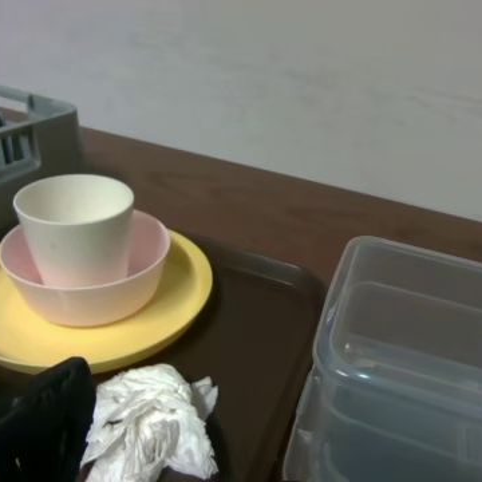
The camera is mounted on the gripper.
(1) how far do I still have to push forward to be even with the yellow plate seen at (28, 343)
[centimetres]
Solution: About 16.5 centimetres.
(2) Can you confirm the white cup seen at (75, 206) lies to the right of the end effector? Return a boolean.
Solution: False
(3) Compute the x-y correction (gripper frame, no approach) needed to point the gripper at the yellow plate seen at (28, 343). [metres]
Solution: Left by 0.188 metres and down by 0.116 metres.
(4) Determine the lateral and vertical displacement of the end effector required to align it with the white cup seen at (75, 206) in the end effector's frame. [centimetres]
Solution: Left by 17.0 centimetres and down by 4.0 centimetres.
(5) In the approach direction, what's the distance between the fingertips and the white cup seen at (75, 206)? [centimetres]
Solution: About 22.9 centimetres.
